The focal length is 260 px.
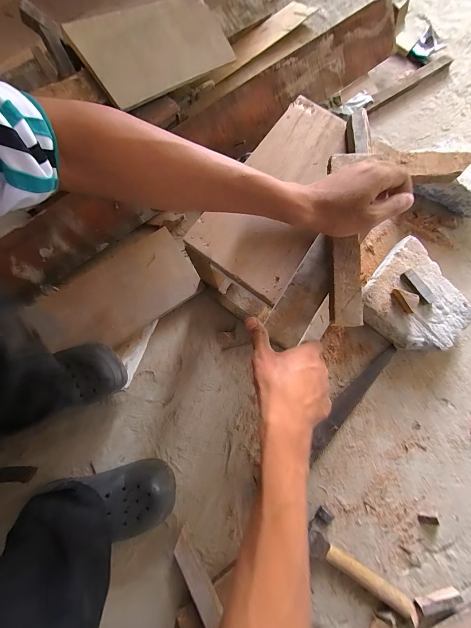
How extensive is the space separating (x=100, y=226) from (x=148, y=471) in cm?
50.8

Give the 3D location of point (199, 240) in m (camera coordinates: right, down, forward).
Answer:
(-0.054, -0.112, 0.403)

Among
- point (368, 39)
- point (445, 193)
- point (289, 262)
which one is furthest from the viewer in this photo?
point (368, 39)

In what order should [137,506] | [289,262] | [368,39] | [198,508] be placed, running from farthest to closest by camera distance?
[368,39] > [198,508] > [137,506] > [289,262]

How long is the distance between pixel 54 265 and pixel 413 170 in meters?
0.68

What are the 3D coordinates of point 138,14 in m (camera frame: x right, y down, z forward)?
(-0.197, -0.610, 0.539)

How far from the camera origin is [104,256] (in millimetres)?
604

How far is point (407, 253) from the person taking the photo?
0.56 meters

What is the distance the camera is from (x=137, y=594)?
0.49 m

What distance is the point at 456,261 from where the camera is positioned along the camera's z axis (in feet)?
2.05

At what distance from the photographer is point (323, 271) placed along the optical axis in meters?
0.36

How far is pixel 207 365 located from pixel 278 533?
39.3 cm

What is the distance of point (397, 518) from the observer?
1.697ft

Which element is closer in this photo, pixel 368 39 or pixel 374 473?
pixel 374 473

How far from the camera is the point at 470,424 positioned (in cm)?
55.3

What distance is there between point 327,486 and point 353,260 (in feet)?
1.49

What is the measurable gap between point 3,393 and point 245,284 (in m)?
0.32

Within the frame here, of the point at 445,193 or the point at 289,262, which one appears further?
the point at 445,193

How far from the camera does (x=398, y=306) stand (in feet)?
1.75

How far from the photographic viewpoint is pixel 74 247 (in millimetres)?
572

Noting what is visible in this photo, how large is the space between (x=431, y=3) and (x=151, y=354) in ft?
4.36

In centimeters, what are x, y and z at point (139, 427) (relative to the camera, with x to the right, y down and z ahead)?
(-20.0, 23.7, 55.3)

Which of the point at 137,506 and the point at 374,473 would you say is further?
the point at 374,473
